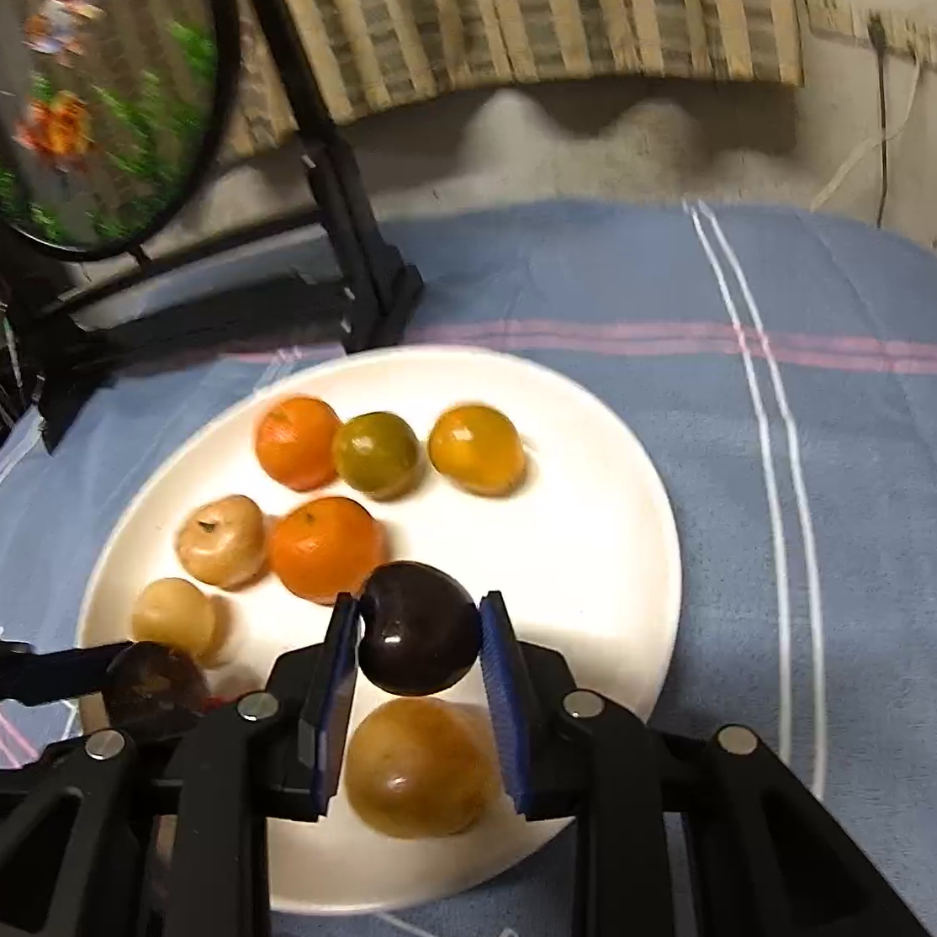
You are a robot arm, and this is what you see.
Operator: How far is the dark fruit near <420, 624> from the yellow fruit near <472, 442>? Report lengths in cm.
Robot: ~11.0 centimetres
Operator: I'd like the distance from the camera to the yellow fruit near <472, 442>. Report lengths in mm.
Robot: ~208 millimetres
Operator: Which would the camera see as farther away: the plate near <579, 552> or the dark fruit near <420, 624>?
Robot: The plate
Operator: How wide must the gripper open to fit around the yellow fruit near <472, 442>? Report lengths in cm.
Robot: ~4.3 centimetres
